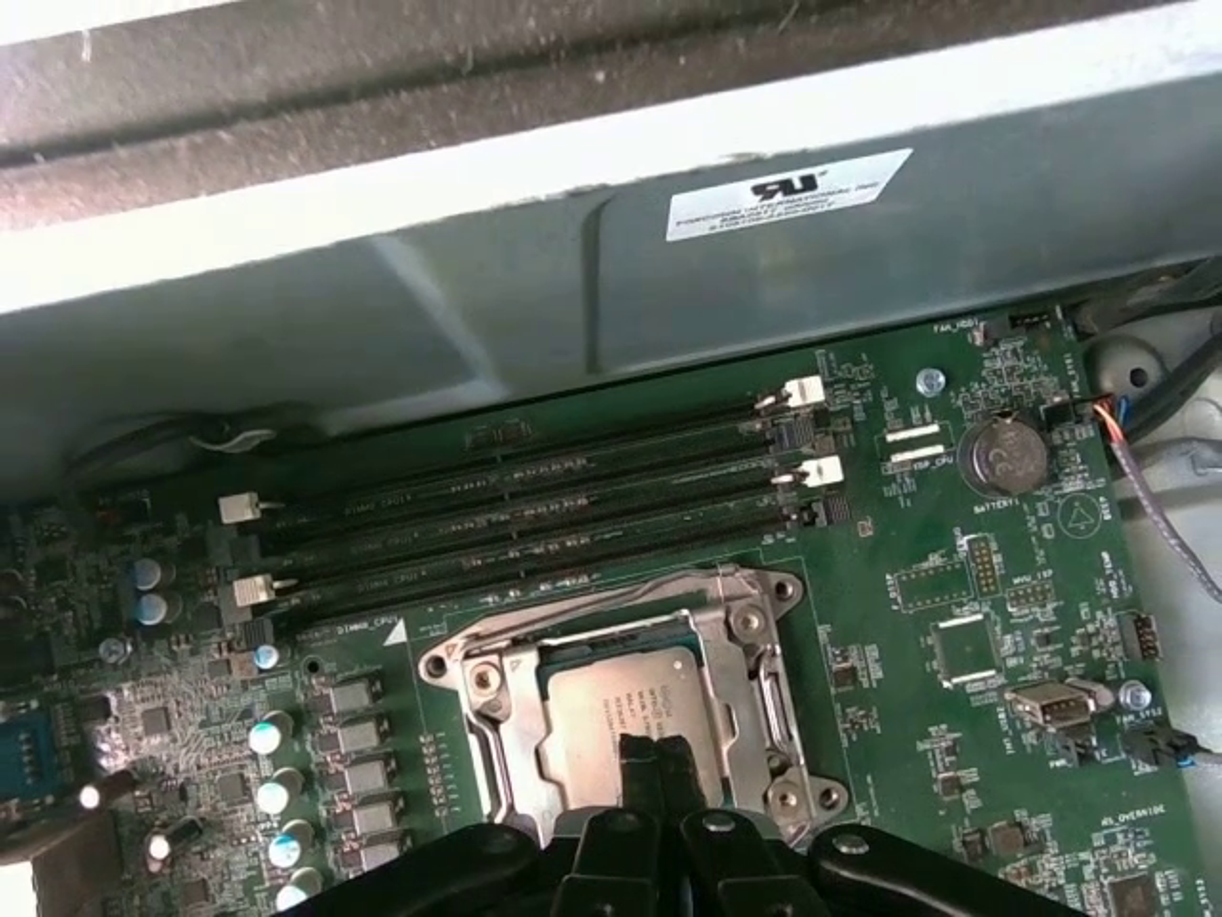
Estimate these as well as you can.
Could you tell me the width of the coin battery in centimeters? Round it. Answer: 2
The silver cpu cover — depth in centimeters? Round it. Answer: 19
